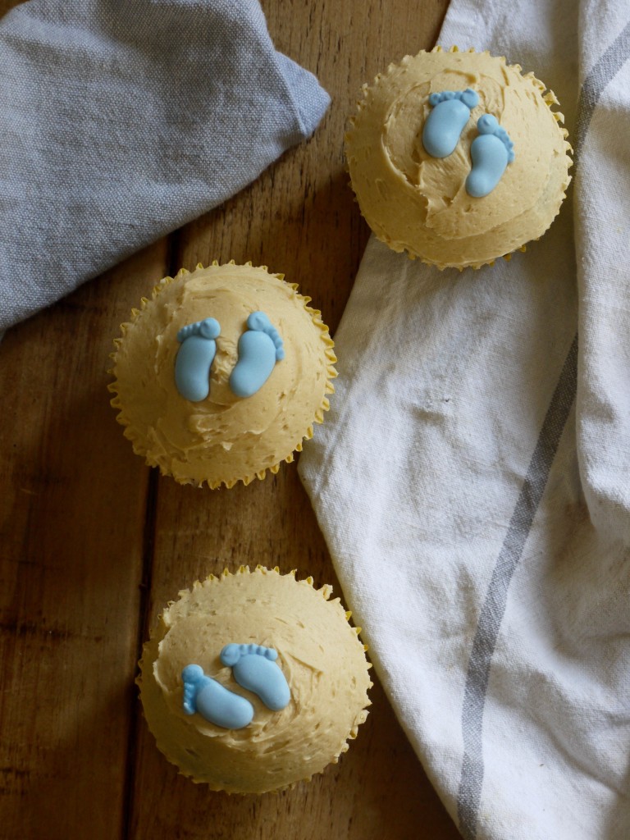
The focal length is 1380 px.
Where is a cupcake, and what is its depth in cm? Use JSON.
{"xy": [254, 680], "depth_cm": 41.1}
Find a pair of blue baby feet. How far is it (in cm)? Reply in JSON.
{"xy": [244, 369], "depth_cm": 41.4}
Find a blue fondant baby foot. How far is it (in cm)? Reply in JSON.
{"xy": [256, 355], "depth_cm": 41.4}
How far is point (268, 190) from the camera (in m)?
0.492
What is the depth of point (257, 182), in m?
0.492
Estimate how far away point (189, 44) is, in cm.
47.9
